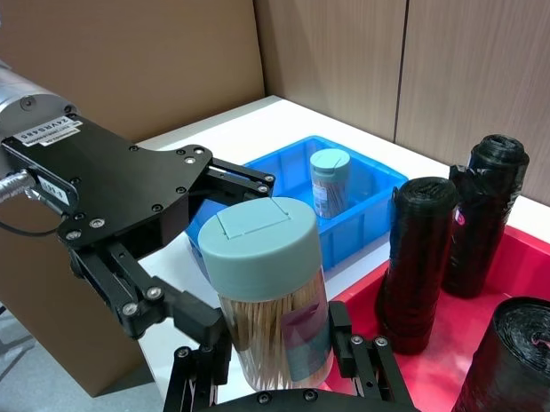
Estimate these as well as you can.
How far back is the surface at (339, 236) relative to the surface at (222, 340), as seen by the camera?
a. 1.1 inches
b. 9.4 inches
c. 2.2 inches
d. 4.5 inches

b.

